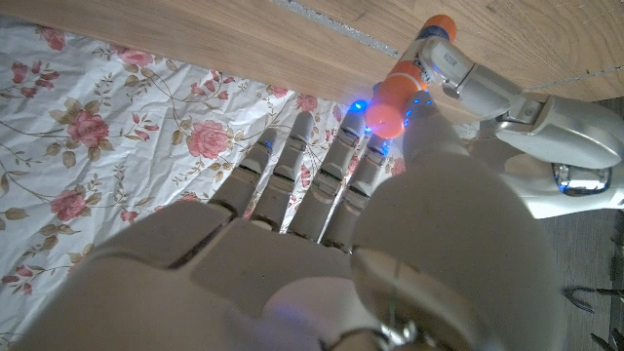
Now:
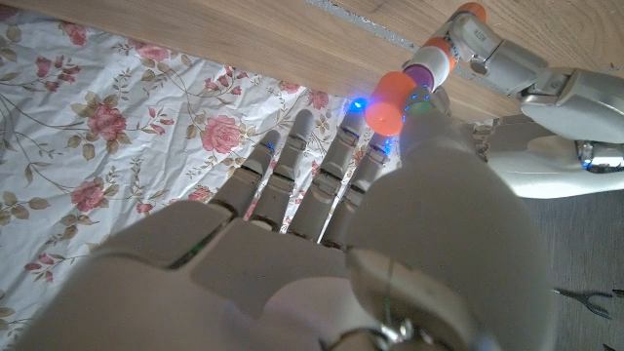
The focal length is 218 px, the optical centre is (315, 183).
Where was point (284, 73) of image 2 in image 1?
[271, 78]
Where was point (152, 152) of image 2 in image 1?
[136, 159]
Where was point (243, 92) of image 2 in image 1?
[230, 96]
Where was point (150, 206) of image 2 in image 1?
[135, 213]
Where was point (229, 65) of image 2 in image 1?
[216, 70]
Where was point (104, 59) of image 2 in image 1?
[85, 65]
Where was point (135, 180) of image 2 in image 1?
[118, 188]
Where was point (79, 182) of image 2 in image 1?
[59, 191]
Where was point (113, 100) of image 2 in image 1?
[94, 106]
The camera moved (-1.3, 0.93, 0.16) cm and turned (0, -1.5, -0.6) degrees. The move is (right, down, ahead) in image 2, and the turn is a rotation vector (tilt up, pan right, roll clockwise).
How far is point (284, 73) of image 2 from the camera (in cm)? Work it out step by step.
Match in image 1: (271, 78)
Lens distortion: small, but non-square pixels can throw off triangulation
Depth ≈ 50.6 cm
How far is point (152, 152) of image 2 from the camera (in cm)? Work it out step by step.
Match in image 1: (136, 159)
Lens distortion: small
Without the rotation = (136, 159) rotated by (0, 1.5, 0.6) degrees = (146, 158)
Shift in x = 146 − 152 = -6 px, too small to triangulate
Depth ≈ 43.2 cm
